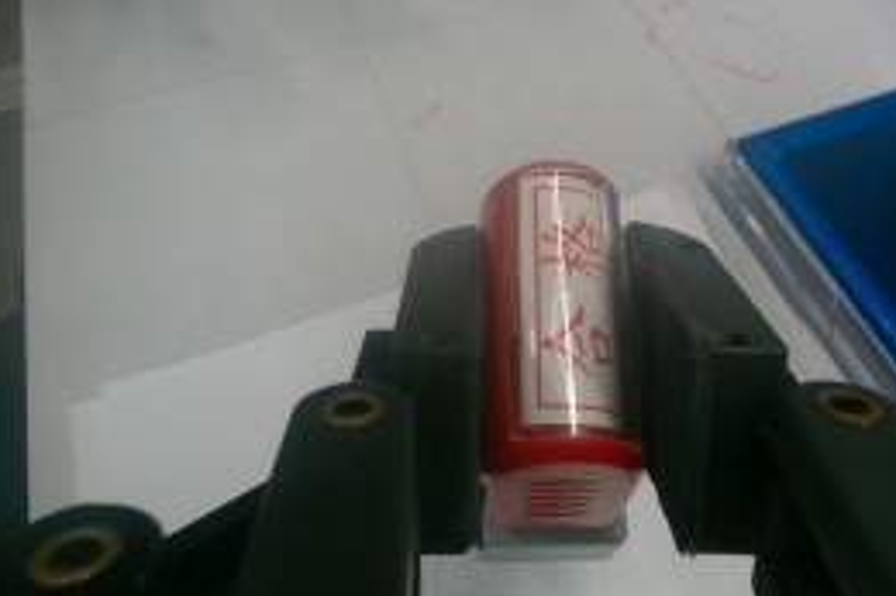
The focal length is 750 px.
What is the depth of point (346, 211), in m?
0.21
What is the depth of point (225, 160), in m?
0.22
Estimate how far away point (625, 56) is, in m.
0.24
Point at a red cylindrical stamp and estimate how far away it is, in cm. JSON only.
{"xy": [563, 446], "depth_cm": 8.1}
